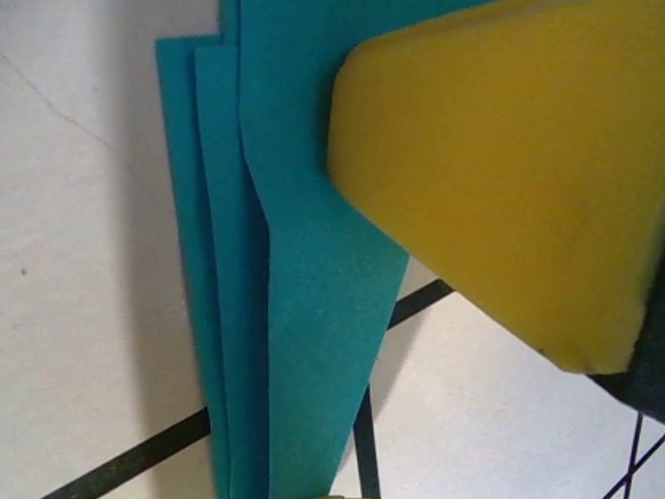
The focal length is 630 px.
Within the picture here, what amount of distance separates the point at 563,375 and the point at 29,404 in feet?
0.368

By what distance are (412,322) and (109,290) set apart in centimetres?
4.9

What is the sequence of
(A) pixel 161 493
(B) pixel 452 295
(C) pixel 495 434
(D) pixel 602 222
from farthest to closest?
1. (C) pixel 495 434
2. (B) pixel 452 295
3. (A) pixel 161 493
4. (D) pixel 602 222

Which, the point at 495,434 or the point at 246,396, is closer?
the point at 246,396

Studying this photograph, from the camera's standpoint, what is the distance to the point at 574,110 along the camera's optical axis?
5.1 cm

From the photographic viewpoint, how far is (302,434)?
0.083 metres

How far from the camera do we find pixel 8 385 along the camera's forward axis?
0.059 metres

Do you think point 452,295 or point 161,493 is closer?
point 161,493

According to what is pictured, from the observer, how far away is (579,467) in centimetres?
15.9

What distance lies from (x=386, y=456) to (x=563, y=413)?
6.0cm

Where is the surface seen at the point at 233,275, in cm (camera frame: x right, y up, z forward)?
(-1.1, -0.3, 7.1)

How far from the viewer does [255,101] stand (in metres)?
0.067

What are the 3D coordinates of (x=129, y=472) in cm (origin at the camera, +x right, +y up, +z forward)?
(-2.3, -2.6, 7.1)

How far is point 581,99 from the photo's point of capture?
50 mm

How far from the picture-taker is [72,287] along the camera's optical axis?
0.061 metres

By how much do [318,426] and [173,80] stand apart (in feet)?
0.159

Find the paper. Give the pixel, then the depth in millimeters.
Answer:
(300, 153), 72 millimeters

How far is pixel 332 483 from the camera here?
91mm
